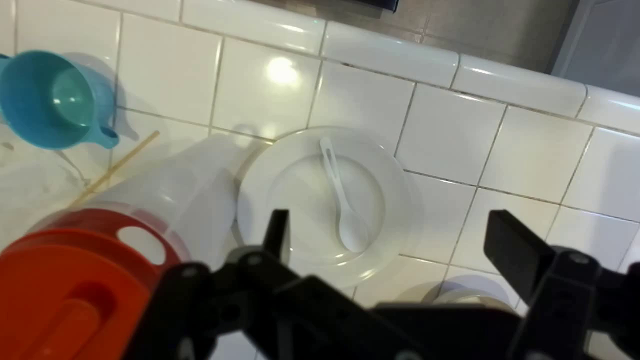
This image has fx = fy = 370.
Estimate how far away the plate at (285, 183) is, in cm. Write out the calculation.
True size ≈ 21.0 cm
Edge pixels: (255, 160), (402, 245)
Size in the image = √((402 - 255)² + (245 - 160)²) = 170 px
Distance = focal length · true size / size in the image = 370 · 21.0 / 170 = 45.7 cm
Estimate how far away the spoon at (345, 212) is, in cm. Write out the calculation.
True size ≈ 13.3 cm
Edge pixels: (322, 154), (361, 251)
Size in the image = √((361 - 322)² + (251 - 154)²) = 105 px
Distance = focal length · true size / size in the image = 370 · 13.3 / 105 = 46.9 cm
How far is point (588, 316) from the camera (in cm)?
8.4
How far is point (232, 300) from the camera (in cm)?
11.2
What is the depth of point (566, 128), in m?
0.436
